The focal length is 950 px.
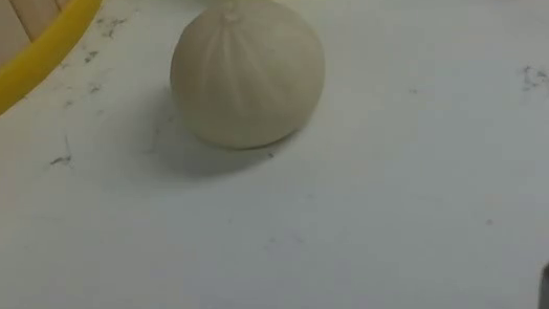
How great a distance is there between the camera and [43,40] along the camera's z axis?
0.359 m

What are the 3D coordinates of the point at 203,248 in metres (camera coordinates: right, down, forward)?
(-0.021, 0.028, 0.289)

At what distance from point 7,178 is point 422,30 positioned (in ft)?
0.504

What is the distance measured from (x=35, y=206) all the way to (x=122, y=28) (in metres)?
0.091

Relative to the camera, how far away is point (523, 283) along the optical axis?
0.839ft

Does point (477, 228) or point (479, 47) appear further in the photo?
point (479, 47)

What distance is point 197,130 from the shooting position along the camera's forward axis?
1.013 feet

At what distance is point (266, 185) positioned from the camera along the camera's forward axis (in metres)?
0.301

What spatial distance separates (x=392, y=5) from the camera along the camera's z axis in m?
0.350

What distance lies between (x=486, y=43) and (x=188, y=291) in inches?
5.25

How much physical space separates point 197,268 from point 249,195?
0.030m

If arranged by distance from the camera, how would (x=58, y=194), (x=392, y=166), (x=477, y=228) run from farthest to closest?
(x=58, y=194), (x=392, y=166), (x=477, y=228)

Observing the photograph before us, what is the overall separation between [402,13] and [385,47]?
0.020m

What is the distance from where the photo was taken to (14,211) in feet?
1.043

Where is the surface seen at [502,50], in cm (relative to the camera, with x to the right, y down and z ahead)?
(7.8, -3.5, 32.0)

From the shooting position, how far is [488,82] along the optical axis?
312 millimetres

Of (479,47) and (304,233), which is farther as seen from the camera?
(479,47)

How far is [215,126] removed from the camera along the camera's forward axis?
30.3 centimetres

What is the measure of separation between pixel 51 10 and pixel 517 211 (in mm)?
189

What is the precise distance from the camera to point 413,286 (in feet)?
0.861

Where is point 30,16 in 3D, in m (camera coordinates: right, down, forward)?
(-0.089, -0.051, 0.350)

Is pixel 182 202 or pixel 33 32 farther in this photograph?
pixel 33 32

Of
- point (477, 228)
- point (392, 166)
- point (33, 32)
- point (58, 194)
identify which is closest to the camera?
point (477, 228)
